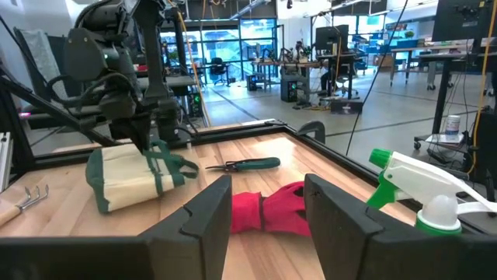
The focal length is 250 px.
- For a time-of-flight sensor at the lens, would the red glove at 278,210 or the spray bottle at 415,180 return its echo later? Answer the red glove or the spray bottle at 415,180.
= the red glove
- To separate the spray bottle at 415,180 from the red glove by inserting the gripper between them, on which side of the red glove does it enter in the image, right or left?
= right
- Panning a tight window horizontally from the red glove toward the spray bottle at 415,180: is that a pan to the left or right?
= right
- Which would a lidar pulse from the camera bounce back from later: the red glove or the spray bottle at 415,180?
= the red glove
